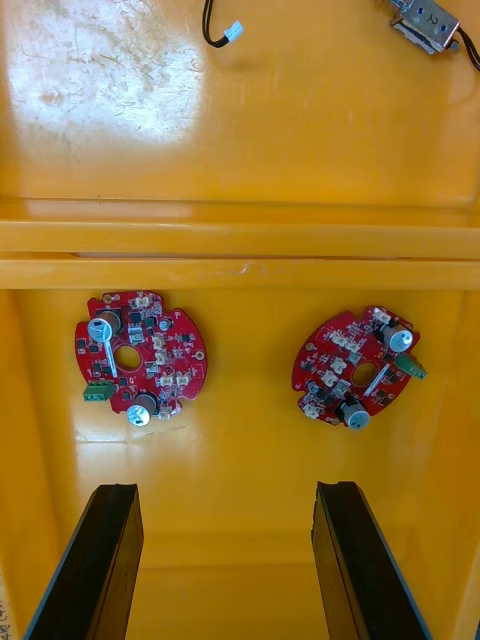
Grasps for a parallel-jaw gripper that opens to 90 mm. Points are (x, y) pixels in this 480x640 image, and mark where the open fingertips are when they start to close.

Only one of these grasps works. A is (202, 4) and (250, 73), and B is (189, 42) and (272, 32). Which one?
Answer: A

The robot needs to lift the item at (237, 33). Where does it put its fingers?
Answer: [[211, 14], [243, 64]]

